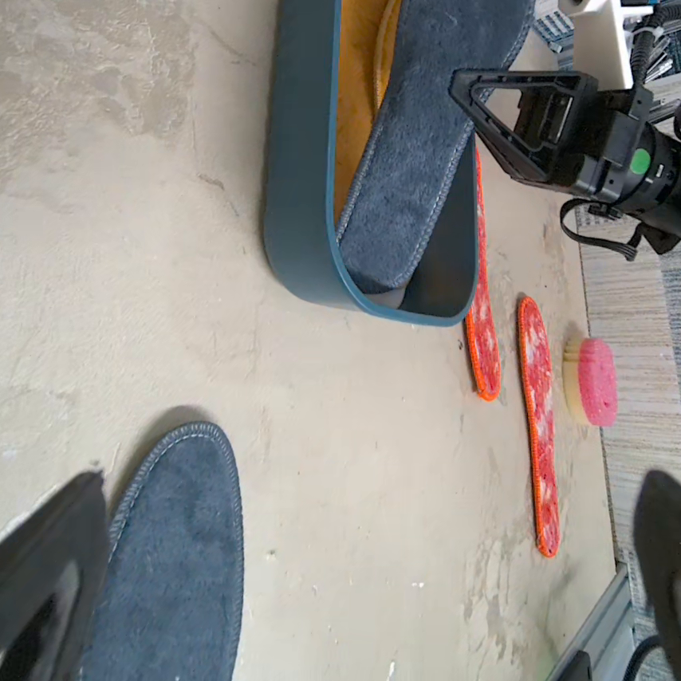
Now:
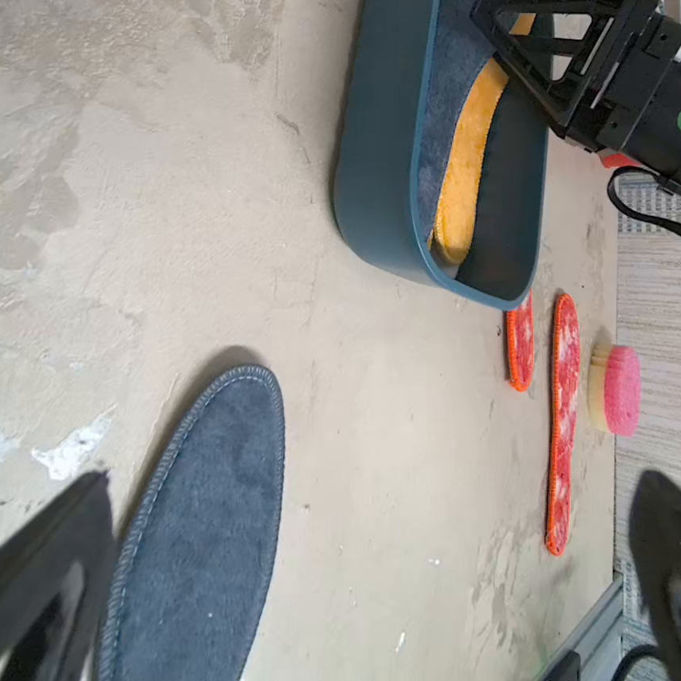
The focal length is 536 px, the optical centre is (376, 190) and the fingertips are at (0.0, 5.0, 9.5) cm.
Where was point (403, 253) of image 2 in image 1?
[339, 289]
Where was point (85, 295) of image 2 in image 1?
[12, 383]
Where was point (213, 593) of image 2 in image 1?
[178, 656]
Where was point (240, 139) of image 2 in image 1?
[162, 205]
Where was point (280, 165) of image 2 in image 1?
[207, 223]
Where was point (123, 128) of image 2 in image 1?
[36, 215]
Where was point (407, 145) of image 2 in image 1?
[322, 188]
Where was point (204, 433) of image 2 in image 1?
[152, 498]
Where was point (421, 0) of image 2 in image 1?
[325, 43]
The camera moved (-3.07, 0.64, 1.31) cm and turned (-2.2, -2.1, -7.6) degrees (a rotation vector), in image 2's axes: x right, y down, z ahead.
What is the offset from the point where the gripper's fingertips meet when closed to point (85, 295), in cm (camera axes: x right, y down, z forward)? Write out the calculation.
Match in image 1: (12, 383)
Lens distortion: small
Without the rotation = (12, 383) rotated by (2.2, 2.1, 7.6) degrees = (24, 309)
Shift in x = 24 − 85 = -61 px
Pixels from centre = 24 − 376 = -352 px
Depth = (focal length × move right − pixels from centre × move ahead) / shift = (536 × (-3.07) − (-352) × 1.31) / (-61) = (-1645.52 − (-461.12)) / (-61) = -1184.4 / (-61) = 19.4 cm
Right of the camera ≈ -10.5 cm
Down from the camera ≈ 3.6 cm
From the fingertips = (right, down, depth) − fingertips = (-10.5, 3.6, 19.4) − (0.0, 5.0, 9.5) = (-10.5, -1.4, 9.9) cm
Between the fingers? no
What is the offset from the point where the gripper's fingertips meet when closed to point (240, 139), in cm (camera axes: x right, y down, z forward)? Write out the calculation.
Match in image 1: (162, 205)
Lens distortion: small
Without the rotation = (162, 205) rotated by (2.2, 2.1, 7.6) degrees = (186, 158)
Shift in x = 186 − 240 = -54 px
Pixels from centre = 186 − 376 = -190 px
Depth = (focal length × move right − pixels from centre × move ahead) / shift = (536 × (-3.07) − (-190) × 1.31) / (-54) = (-1645.52 − (-248.9)) / (-54) = -1396.62 / (-54) = 25.9 cm
Right of the camera ≈ -6.6 cm
Down from the camera ≈ -2.3 cm
From the fingertips = (right, down, depth) − fingertips = (-6.6, -2.3, 25.9) − (0.0, 5.0, 9.5) = (-6.6, -7.3, 16.4) cm
Between the fingers? no
